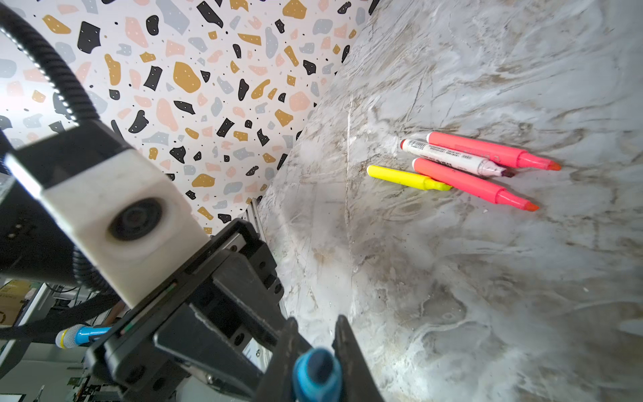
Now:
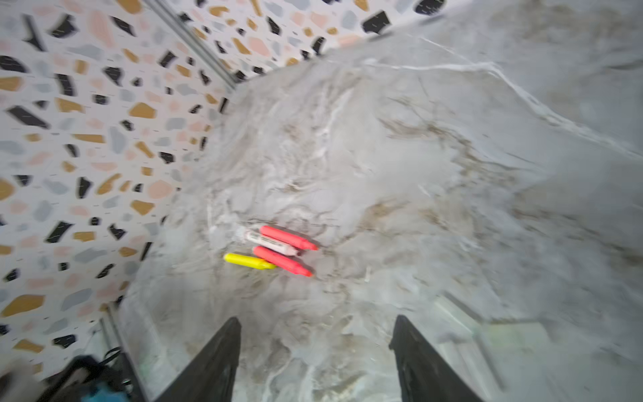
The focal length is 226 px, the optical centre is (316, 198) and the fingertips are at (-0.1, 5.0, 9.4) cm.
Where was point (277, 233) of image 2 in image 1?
[459, 143]
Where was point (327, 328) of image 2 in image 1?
[568, 305]
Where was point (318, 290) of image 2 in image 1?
[548, 237]
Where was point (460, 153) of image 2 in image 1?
out of view
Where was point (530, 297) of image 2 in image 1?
out of view
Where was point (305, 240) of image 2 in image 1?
[526, 155]
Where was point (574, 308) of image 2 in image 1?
out of view
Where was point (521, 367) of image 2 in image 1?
out of view
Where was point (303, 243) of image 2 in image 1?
[521, 158]
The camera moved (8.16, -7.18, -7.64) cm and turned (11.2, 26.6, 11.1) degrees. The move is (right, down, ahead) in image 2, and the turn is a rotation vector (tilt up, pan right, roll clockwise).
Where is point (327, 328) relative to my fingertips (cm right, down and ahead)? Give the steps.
Same point in image 1: (568, 305)
Lens distortion: small
With the camera's turn undone = (568, 305) rotated by (-11.2, -26.6, -11.1) degrees = (429, 289)
Disparity in x = 429 − 327 = 102 px
Pixels from centre = 429 − 316 = 113 px
Depth = (focal length × move right − pixels from centre × move ahead) / disparity = (226 × 8.16 − 113 × (-7.64)) / 102 = (1844.16 − (-863.32)) / 102 = 2707.48 / 102 = 26.5 cm
Right of the camera ≈ 1.3 cm
Down from the camera ≈ 14.3 cm
From the fingertips = (right, down, depth) − fingertips = (1.3, 14.3, 26.5) − (-0.1, 5.0, 9.4) = (1.4, 9.3, 17.1) cm
If I closed now, would that point be between the fingertips? no
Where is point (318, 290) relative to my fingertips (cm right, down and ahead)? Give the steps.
Same point in image 1: (548, 237)
Lens distortion: small
With the camera's turn undone = (548, 237) rotated by (-11.2, -26.6, -11.1) degrees = (404, 241)
Disparity in x = 404 − 318 = 86 px
Pixels from centre = 404 − 316 = 88 px
Depth = (focal length × move right − pixels from centre × move ahead) / disparity = (226 × 8.16 − 88 × (-7.64)) / 86 = (1844.16 − (-672.32)) / 86 = 2516.48 / 86 = 29.3 cm
Right of the camera ≈ 0.2 cm
Down from the camera ≈ 11.1 cm
From the fingertips = (right, down, depth) − fingertips = (0.2, 11.1, 29.3) − (-0.1, 5.0, 9.4) = (0.3, 6.1, 19.9) cm
If I closed now, would that point be between the fingertips? no
